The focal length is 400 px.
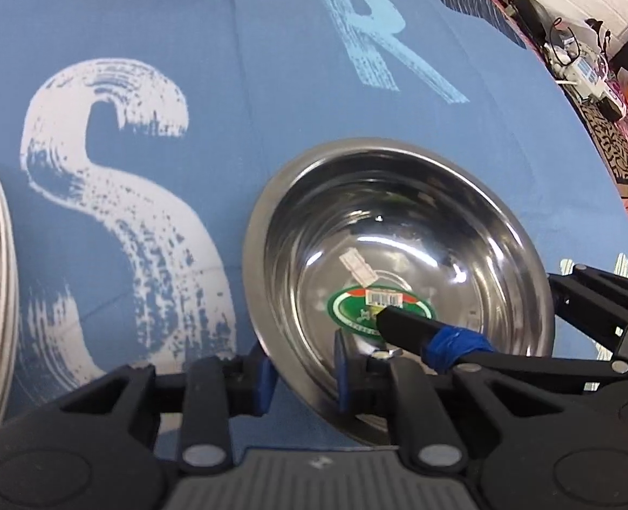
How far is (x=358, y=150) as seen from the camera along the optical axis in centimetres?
17.7

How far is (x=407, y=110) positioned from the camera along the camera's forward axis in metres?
0.290

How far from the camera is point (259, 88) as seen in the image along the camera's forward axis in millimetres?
247

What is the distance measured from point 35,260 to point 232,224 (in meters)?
0.102

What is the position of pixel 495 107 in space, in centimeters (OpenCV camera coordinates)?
(17.7, -14.3, 34.7)

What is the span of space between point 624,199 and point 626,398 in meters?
0.743

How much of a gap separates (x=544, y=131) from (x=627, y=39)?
3.961 ft

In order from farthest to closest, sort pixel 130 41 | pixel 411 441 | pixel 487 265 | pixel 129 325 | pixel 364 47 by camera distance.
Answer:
pixel 364 47 → pixel 130 41 → pixel 487 265 → pixel 129 325 → pixel 411 441

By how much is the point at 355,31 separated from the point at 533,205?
218mm

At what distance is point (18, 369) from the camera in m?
0.135

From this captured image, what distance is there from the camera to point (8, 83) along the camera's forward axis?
0.602 ft

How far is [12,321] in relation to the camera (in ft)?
0.356

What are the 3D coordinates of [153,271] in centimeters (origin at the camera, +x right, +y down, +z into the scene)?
(-7.5, 0.8, 17.7)

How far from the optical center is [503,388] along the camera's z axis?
0.280 feet

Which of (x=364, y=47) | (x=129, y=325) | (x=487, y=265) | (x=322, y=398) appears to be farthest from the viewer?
(x=364, y=47)

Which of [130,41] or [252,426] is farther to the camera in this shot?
[130,41]

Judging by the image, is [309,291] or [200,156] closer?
[309,291]

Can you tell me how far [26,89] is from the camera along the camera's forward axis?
187mm

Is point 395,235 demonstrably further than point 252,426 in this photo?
Yes

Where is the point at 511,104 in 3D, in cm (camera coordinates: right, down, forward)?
(20.5, -15.5, 36.3)

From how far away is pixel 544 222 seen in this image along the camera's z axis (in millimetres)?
297

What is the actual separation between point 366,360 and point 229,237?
11.1cm

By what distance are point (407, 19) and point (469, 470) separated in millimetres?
427
